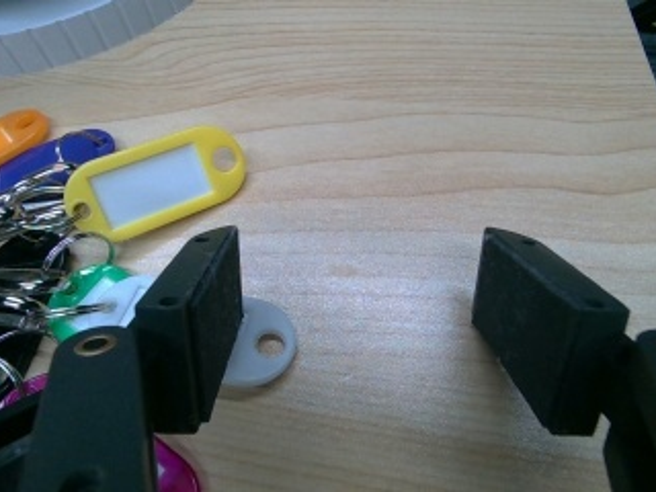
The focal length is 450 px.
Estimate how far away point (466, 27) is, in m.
0.16
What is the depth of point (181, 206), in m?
0.12
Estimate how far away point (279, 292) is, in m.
0.11
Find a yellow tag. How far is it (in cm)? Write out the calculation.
Pixel: (138, 189)
Edges: (141, 147), (169, 222)
Apparent span = sqrt((169 - 141)^2 + (222 - 147)^2) = 80 px
Physical span ≈ 2.1 cm
Depth = focal length * physical span / apparent span = 450 * 2.1 / 80 = 11.8 cm
